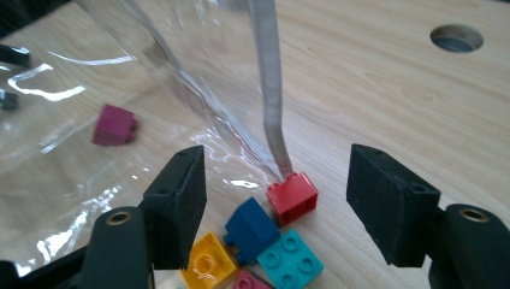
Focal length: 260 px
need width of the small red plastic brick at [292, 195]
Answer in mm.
31 mm.
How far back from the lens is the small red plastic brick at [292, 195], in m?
0.179 m.
